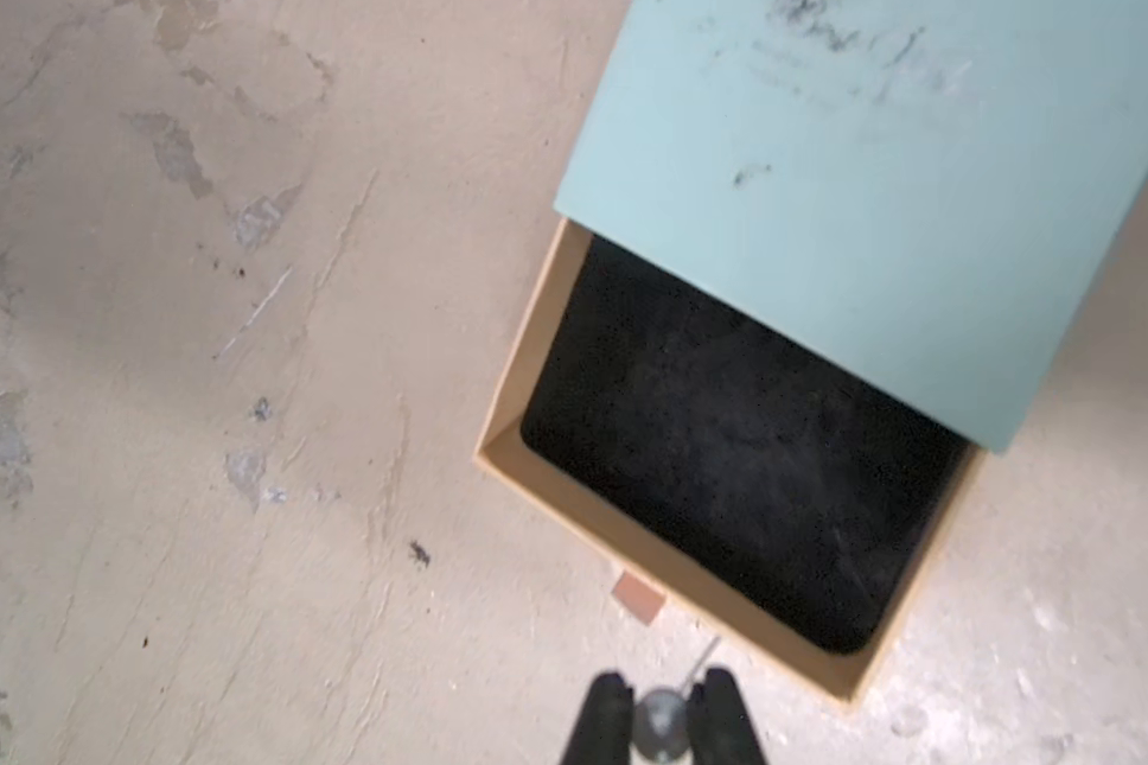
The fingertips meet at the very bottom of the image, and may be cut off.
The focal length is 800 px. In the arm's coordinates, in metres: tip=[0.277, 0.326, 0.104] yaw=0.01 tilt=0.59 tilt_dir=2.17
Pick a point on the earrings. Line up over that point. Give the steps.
Earrings: pixel (662, 730)
Spot straight below the gripper: (786, 560)
Offset right in the picture ≈ 0.002 m
Offset up in the picture ≈ 0.004 m
Picture right, in the arm's axes = (cos(yaw), sin(yaw)) = (cos(0.01), sin(0.01)) = (1.000, 0.010)
Picture up, in the arm's axes = (-sin(yaw), cos(yaw)) = (-0.010, 1.000)
Move = offset right * picture right + offset up * picture up = 0.002 * (1.000, 0.010) + 0.004 * (-0.010, 1.000) = (0.002, 0.004) m
Target = tip + move = (0.277, 0.326) + (0.002, 0.004) = (0.279, 0.330) m
Distance to move = sqrt(0.002^2 + 0.004^2) = 0.004 m
Lined up already (within 0.02 m)? 0.004 < 0.02, so yes
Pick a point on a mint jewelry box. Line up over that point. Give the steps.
Mint jewelry box: pixel (914, 65)
Spot straight below the gripper: (786, 560)
Offset right in the picture ≈ 0.026 m
Offset up in the picture ≈ 0.086 m
Picture right, in the arm's axes = (cos(yaw), sin(yaw)) = (cos(0.01), sin(0.01)) = (1.000, 0.010)
Picture up, in the arm's axes = (-sin(yaw), cos(yaw)) = (-0.010, 1.000)
Move = offset right * picture right + offset up * picture up = 0.026 * (1.000, 0.010) + 0.086 * (-0.010, 1.000) = (0.025, 0.086) m
Target = tip + move = (0.277, 0.326) + (0.025, 0.086) = (0.302, 0.412) m
Distance to move = sqrt(0.025^2 + 0.086^2) = 0.090 m
Lined up already (within 0.02 m)? 0.090 >= 0.02, so no
